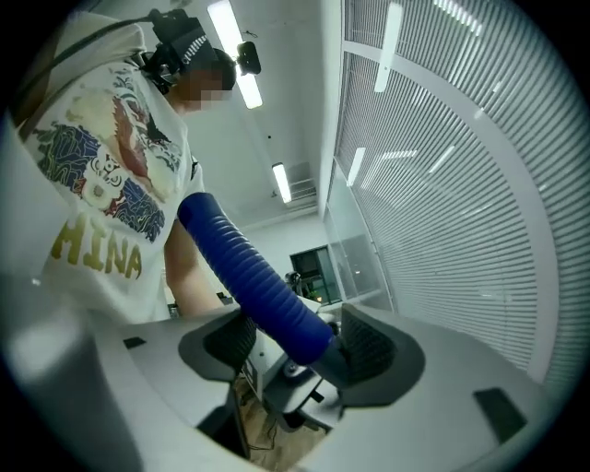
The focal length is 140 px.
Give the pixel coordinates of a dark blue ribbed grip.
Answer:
(248, 273)

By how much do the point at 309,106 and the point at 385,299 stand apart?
287.4 cm

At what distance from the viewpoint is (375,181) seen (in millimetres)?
1014

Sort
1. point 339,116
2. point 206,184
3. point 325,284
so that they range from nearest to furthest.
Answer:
point 339,116
point 206,184
point 325,284

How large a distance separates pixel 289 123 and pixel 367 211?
92.07 inches

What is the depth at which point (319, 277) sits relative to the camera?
412.8 cm

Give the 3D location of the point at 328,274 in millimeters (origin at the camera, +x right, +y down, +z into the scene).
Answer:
(948, 1226, 4131)

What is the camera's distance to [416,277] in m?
0.782

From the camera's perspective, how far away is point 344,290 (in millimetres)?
3438

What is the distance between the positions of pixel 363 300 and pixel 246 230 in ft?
12.325

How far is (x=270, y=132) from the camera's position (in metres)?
2.351

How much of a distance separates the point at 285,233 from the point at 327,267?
1694 millimetres

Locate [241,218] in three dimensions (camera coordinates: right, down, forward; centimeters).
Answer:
(-188.4, -55.9, 446.1)

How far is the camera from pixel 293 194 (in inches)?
152.31

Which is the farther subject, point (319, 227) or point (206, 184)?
point (319, 227)

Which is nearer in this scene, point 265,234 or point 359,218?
point 359,218

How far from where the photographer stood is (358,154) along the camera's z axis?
44.74 inches

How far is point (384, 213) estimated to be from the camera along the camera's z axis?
3.362 ft
